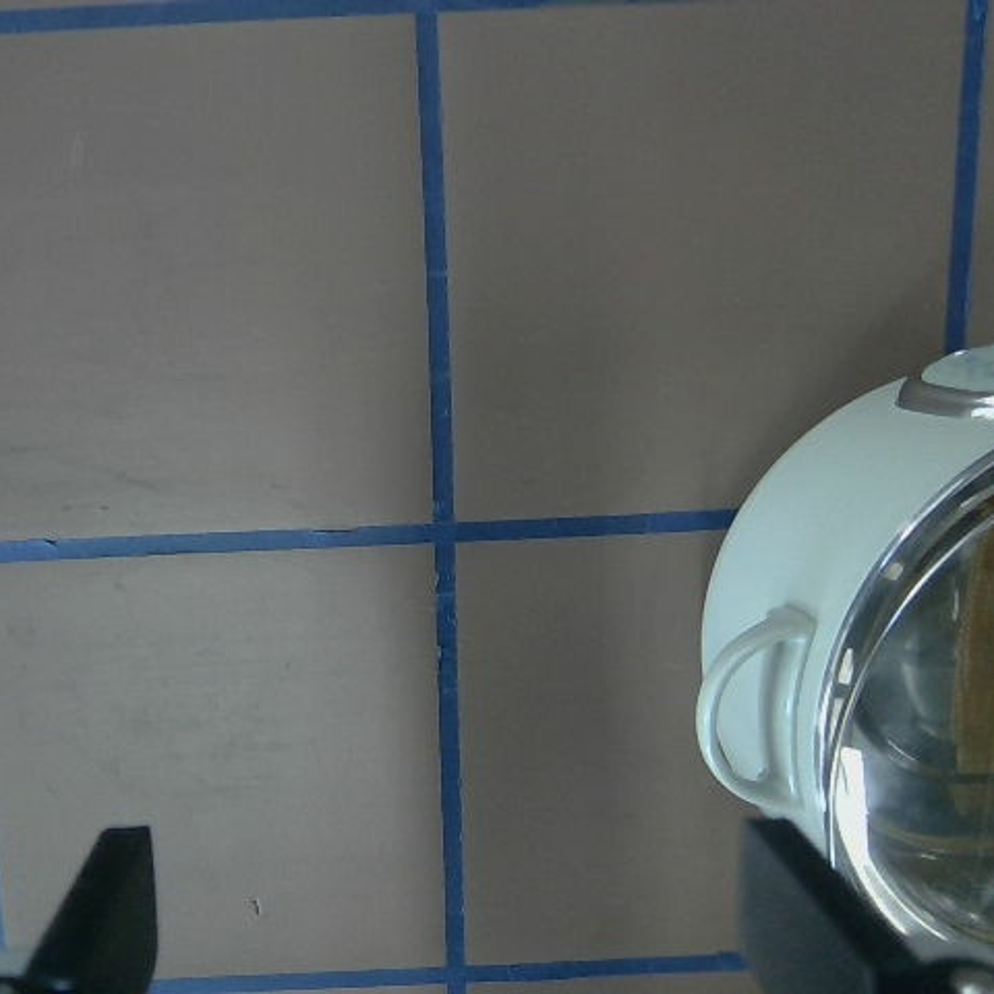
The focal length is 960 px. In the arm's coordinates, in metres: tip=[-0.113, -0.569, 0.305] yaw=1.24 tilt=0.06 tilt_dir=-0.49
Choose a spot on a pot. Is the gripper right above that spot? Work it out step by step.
Pot: pixel (862, 609)
Where the gripper would land: (396, 514)
Error right in the picture ≈ 0.156 m
Error up in the picture ≈ -0.010 m
Picture right, in the arm's axes = (cos(yaw), sin(yaw)) = (cos(1.24), sin(1.24)) = (0.325, 0.946)
Picture up, in the arm's axes = (-sin(yaw), cos(yaw)) = (-0.946, 0.325)
Move = error right * picture right + error up * picture up = 0.156 * (0.325, 0.946) + (-0.010) * (-0.946, 0.325) = (0.060, 0.144) m
Goal = tip + move = (-0.113, -0.569) + (0.060, 0.144) = (-0.053, -0.425) m
Length of the move = sqrt(0.060^2 + 0.144^2) = 0.156 m
Lined up (within 0.02 m)? 0.156 >= 0.02, so no
